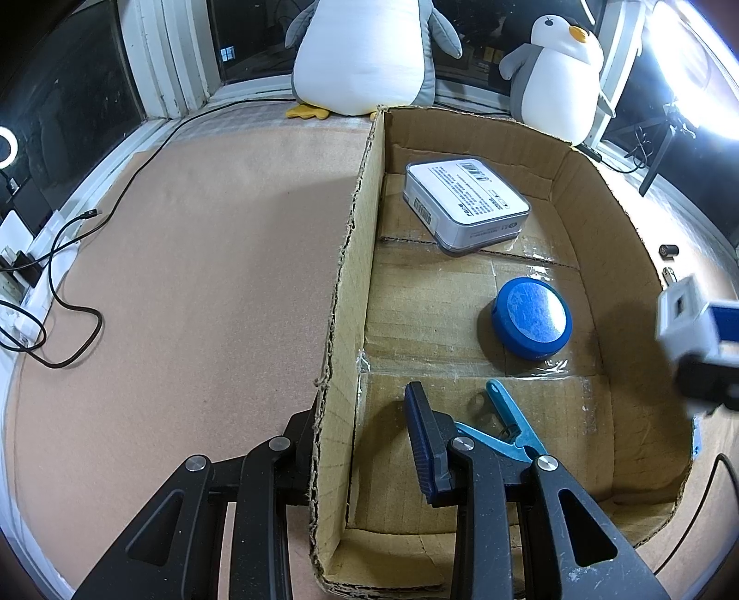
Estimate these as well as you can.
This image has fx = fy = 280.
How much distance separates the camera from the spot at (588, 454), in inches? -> 4.3 inches
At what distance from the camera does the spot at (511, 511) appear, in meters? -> 0.101 meters
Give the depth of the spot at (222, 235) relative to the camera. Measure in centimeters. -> 18.4 centimeters
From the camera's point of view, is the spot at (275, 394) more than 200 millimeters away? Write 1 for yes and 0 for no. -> 0
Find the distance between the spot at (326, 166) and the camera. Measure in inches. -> 8.8 inches
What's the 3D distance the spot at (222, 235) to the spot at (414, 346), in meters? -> 0.157 meters
